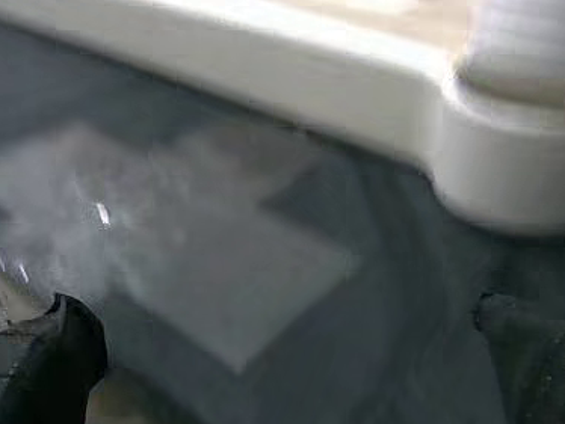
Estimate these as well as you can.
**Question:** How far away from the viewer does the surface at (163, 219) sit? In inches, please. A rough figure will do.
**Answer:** 8 in from the camera.

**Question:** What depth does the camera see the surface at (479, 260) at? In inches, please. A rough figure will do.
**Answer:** Roughly 7 in from the viewpoint.

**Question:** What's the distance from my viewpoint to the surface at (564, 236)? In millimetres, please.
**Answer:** Depth: 186 mm.

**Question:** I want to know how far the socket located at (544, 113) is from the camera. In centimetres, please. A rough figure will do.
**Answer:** It's 17 cm away.

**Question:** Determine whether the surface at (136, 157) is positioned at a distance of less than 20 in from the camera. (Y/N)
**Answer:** Y

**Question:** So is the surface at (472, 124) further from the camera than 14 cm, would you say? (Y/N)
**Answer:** Y

